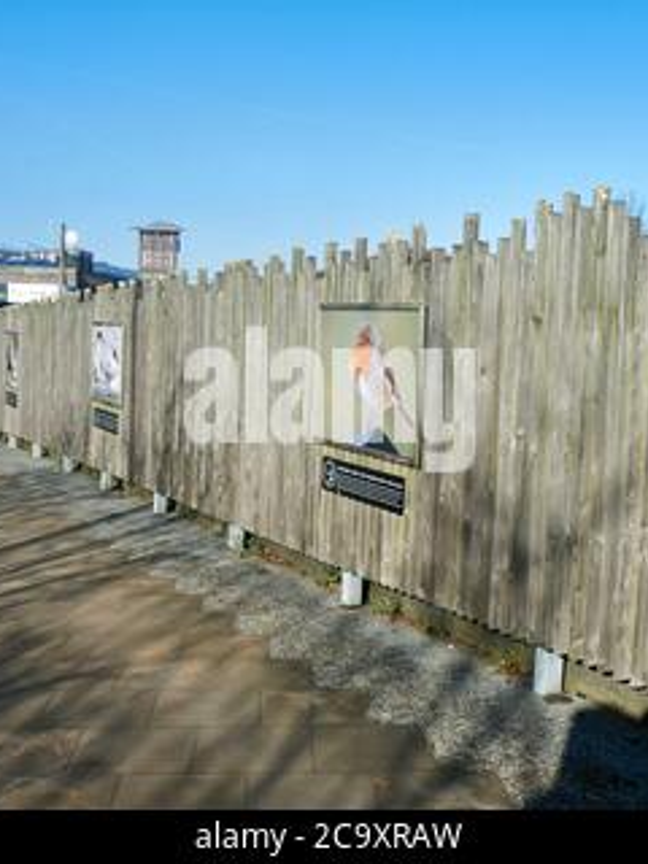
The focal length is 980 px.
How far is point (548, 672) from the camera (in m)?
5.992
